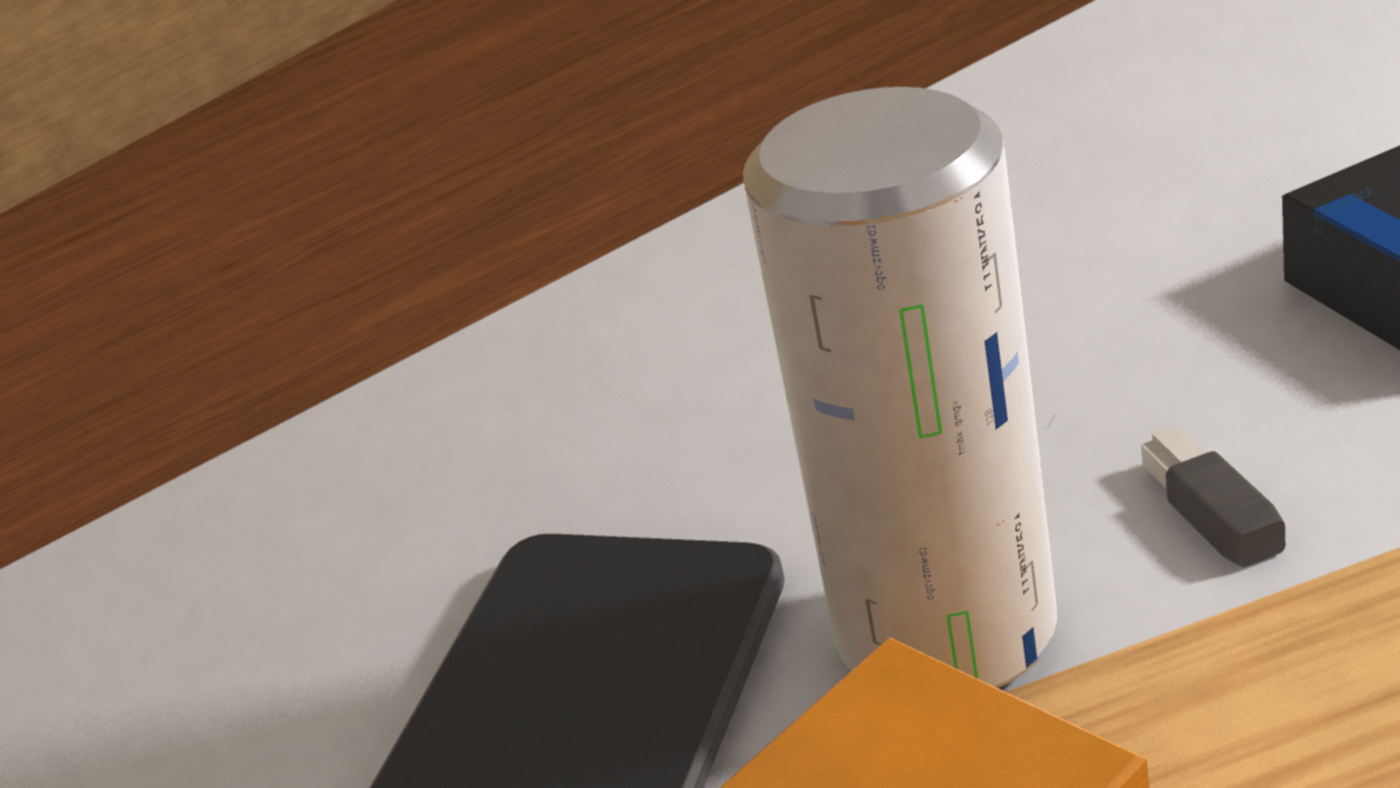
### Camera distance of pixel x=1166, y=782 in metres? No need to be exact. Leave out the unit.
0.42

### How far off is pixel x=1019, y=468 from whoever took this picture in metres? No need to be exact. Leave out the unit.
0.42

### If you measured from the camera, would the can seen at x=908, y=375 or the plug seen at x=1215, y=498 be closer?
can

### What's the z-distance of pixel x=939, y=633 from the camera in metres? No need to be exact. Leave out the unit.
0.43

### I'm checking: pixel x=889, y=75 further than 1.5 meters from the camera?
yes

